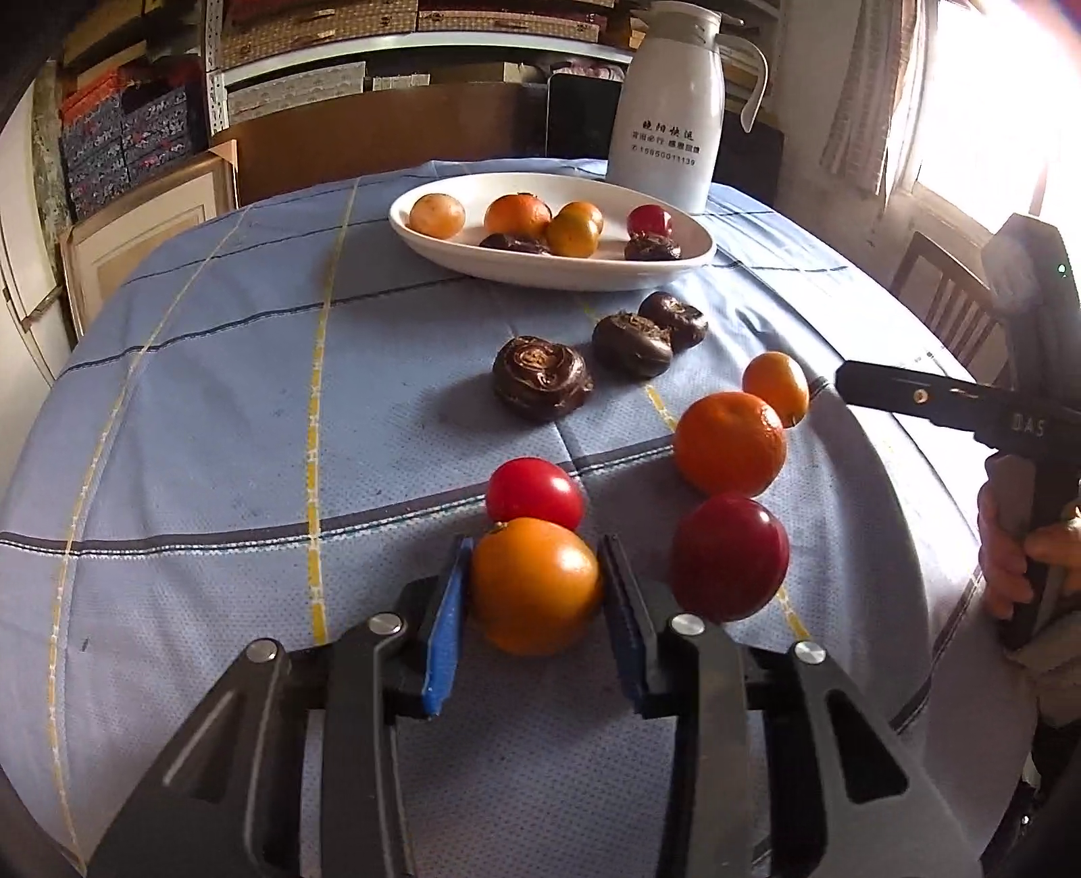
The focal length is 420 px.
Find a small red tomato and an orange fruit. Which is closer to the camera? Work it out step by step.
Small red tomato: at (536, 492), depth ≈ 12.6 cm
Orange fruit: at (536, 586), depth ≈ 9.5 cm
Comparison: 9.5 < 12.6
Closer: orange fruit
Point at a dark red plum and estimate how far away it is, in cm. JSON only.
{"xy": [730, 556], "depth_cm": 10.8}
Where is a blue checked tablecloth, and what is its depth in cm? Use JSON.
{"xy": [203, 406], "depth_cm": 17.0}
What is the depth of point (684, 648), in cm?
7.1
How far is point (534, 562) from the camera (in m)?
0.10
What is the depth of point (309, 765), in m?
0.08
